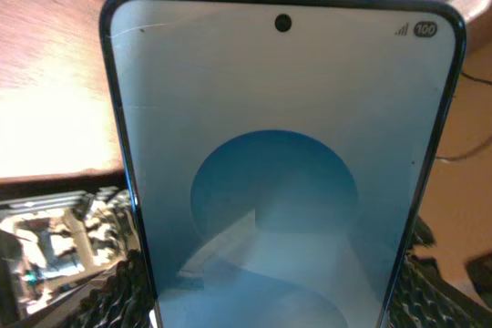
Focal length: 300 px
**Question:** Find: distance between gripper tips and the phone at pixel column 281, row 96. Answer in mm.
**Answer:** ~57 mm

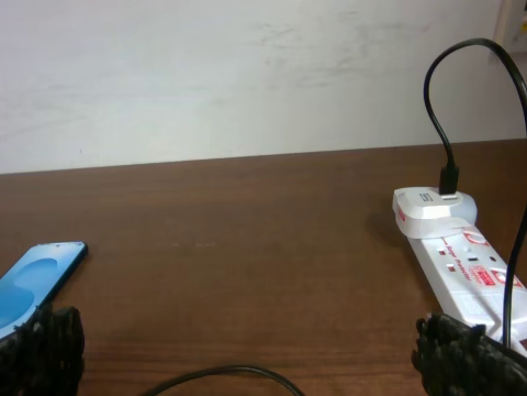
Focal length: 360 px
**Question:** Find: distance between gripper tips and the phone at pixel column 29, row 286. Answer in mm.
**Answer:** ~365 mm

